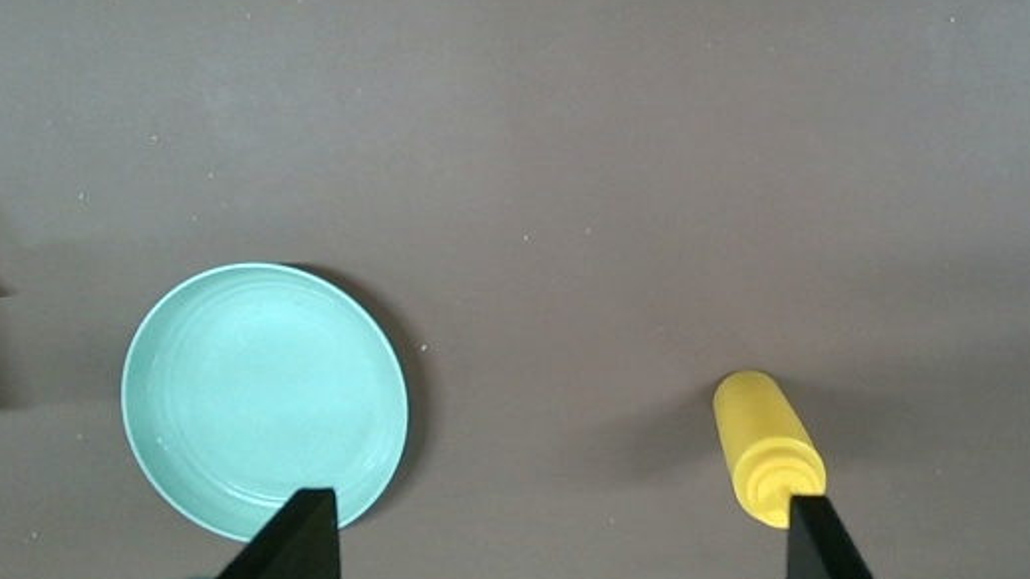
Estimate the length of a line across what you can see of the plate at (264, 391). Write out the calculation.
Actual size ≈ 19.9 cm
Edges: (124, 420), (404, 376)
Size in the image = √((404 - 124)² + (420 - 376)²) = 283 px
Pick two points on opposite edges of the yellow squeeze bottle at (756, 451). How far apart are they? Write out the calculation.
Actual size ≈ 4.7 cm
Edges: (729, 467), (802, 427)
Size in the image = √((802 - 729)² + (467 - 427)²) = 83 px
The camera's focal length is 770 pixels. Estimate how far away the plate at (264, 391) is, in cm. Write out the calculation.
Distance = focal length · actual size / size in the image = 770 · 19.9 / 283 = 54.1 cm
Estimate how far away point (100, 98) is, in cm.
52.5
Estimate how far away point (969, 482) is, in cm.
53.3
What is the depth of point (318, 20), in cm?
51.5
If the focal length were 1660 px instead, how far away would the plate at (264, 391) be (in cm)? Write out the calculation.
Distance = focal length · actual size / size in the image = 1660 · 19.9 / 283 = 116.7 cm
